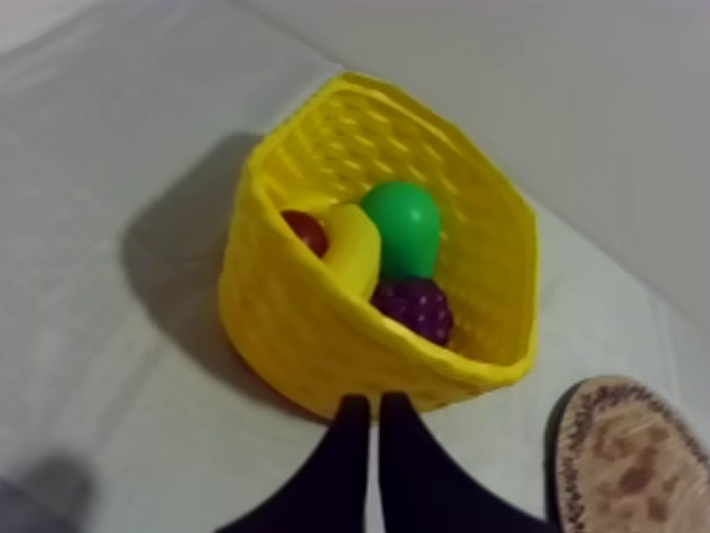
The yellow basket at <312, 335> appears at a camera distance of 26.4 centimeters.
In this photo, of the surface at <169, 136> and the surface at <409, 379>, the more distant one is the surface at <169, 136>.
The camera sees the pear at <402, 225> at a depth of 39.6 centimeters.
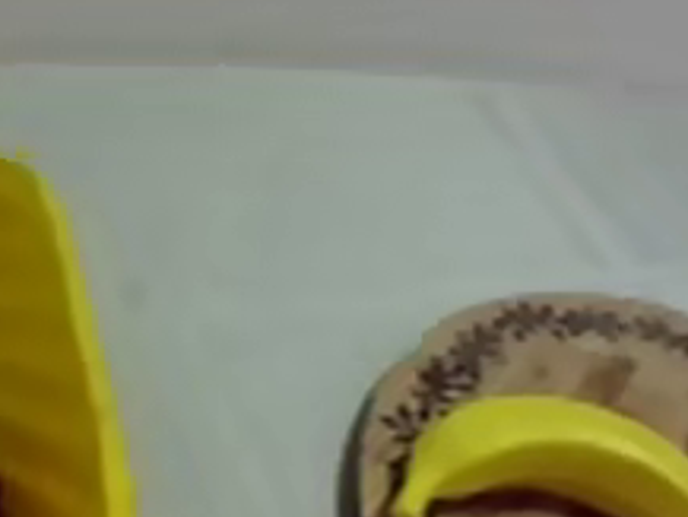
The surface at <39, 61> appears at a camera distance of 67.4 centimeters.
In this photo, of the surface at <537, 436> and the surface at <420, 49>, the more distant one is the surface at <420, 49>.
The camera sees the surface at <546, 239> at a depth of 59.0 centimeters.
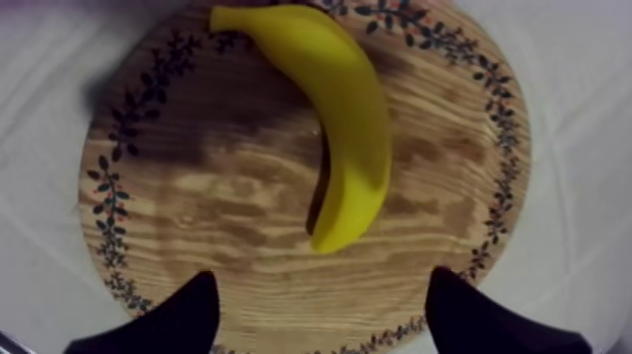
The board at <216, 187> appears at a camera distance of 19.6 centimeters.
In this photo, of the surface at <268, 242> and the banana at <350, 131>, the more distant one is the surface at <268, 242>.
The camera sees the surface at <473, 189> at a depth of 23.0 centimeters.
